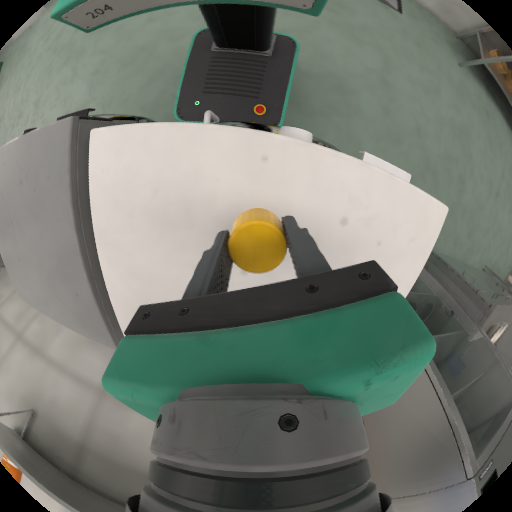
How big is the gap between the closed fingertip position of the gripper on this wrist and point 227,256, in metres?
0.040

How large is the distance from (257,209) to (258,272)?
5.6 centimetres

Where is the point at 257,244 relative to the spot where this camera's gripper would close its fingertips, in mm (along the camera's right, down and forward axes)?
(0, 11, -27)

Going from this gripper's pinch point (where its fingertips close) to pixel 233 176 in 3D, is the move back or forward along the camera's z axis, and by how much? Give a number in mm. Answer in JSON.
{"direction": "forward", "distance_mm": 36}

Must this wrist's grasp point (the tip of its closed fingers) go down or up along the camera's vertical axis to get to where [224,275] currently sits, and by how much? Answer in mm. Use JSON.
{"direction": "down", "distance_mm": 34}

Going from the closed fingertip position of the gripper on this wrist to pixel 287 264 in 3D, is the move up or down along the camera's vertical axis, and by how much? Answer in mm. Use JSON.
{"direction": "down", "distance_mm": 32}

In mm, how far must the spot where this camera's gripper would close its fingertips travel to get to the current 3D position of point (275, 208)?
71

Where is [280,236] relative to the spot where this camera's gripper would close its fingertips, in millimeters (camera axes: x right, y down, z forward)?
(18, 5, -31)

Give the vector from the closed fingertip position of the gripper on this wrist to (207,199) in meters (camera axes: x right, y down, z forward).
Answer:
(-0.061, -0.050, 0.049)

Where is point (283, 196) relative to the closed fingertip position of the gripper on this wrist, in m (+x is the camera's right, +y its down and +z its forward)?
(0.032, -0.052, 0.047)

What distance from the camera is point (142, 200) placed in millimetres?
231

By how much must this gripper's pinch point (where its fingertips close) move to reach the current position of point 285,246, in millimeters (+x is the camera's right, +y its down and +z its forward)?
(22, 12, -27)

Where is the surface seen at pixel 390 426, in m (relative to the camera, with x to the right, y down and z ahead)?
(0.432, 0.548, 0.359)

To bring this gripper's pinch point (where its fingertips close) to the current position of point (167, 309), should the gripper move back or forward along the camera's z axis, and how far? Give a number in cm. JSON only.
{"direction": "back", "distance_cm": 10.7}

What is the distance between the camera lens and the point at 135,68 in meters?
0.632

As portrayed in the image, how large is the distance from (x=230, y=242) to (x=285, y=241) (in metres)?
0.044

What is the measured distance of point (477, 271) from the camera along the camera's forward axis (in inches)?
40.62

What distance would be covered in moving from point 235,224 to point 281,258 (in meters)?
0.048

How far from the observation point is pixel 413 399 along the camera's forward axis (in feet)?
1.095

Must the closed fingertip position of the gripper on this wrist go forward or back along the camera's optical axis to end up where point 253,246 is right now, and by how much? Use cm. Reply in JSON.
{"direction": "back", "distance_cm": 2.6}
